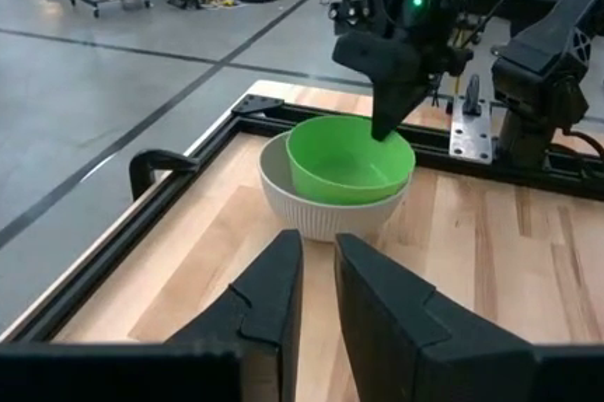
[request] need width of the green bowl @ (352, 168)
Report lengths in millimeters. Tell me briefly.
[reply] 118 mm
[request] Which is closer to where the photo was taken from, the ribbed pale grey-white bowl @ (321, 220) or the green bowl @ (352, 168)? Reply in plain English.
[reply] The ribbed pale grey-white bowl, by the look of it.
